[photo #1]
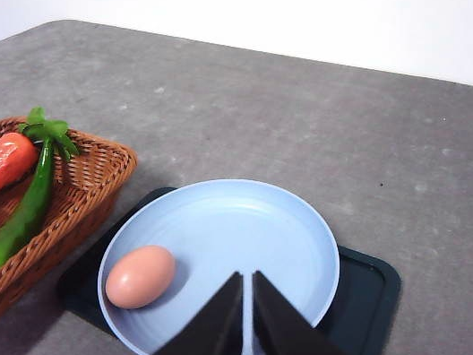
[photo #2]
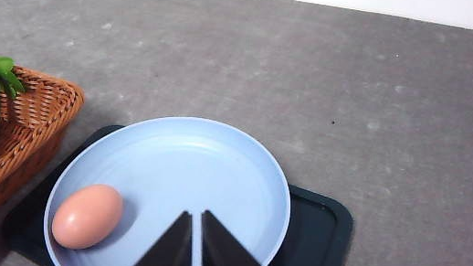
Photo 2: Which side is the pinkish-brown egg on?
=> left
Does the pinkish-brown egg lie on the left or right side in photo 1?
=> left
